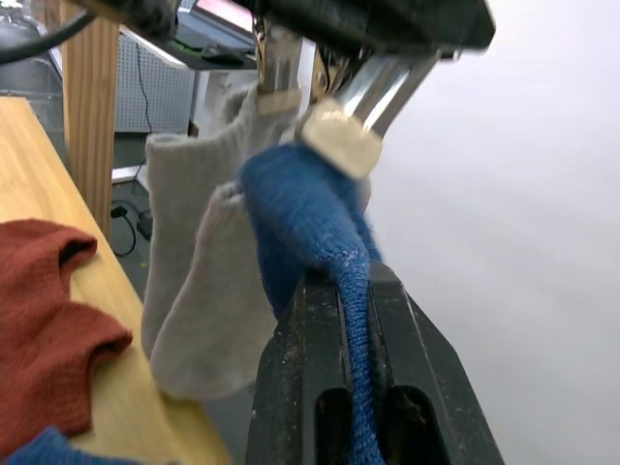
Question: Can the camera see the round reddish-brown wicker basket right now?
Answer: nope

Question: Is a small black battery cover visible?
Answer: nope

